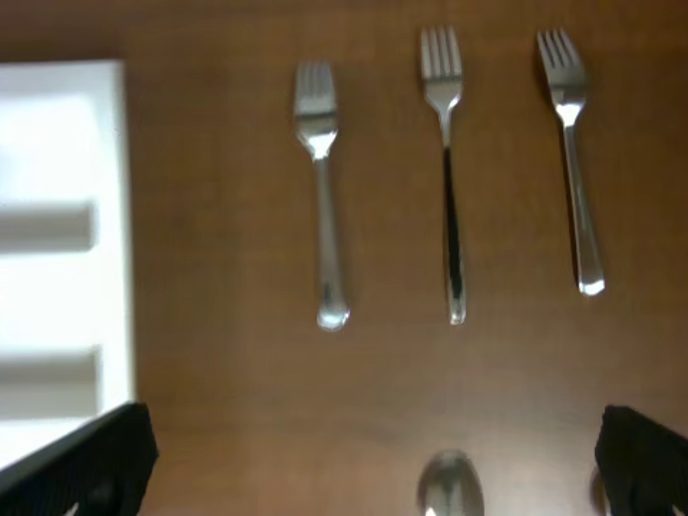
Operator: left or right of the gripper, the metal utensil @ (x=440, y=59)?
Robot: right
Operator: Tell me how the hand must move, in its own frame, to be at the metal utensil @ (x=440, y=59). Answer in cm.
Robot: right: 4.7 cm, up: 6.2 cm and forward: 28.2 cm
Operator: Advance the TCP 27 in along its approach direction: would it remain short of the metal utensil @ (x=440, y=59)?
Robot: no
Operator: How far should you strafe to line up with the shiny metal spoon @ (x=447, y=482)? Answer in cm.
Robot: right: 5.3 cm
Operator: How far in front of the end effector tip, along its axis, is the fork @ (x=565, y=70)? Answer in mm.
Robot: 277 mm
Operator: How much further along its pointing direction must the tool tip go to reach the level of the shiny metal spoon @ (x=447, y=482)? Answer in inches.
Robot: 6.3 in
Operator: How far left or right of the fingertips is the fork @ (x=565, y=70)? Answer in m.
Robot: right: 0.134 m
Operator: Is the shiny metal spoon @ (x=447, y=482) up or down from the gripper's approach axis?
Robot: down
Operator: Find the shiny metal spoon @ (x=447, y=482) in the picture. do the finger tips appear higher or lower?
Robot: higher
